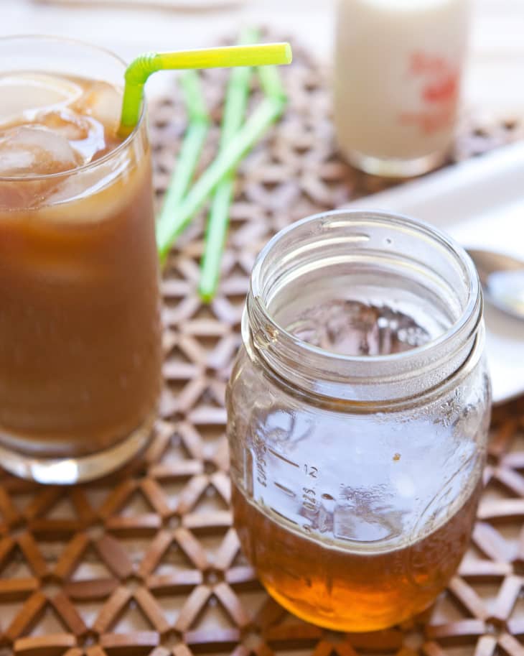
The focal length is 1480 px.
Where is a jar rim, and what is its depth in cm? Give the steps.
Location: (363, 368)
Endpoints: (249, 295), (482, 319)
Apparent size = √((482 - 249)² + (319 - 295)²) = 234 px
Actual size ≈ 6.9 cm
Distance = focal length × actual size / apparent size = 1480 × 6.9 / 234 = 43.6 cm
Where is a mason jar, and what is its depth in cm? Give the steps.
Location: (359, 417)
Endpoints: (348, 630), (368, 213)
Apparent size = √((368 - 348)² + (630 - 213)²) = 417 px
Actual size ≈ 12.9 cm
Distance = focal length × actual size / apparent size = 1480 × 12.9 / 417 = 45.8 cm
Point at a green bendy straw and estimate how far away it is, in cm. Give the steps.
Location: (228, 181)
Endpoints: (204, 299), (250, 28)
Apparent size = √((250 - 204)² + (299 - 28)²) = 275 px
Actual size ≈ 12.1 cm
Distance = focal length × actual size / apparent size = 1480 × 12.1 / 275 = 65.1 cm
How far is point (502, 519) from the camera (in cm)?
52.6
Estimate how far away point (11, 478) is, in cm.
54.7
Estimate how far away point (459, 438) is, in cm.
45.1
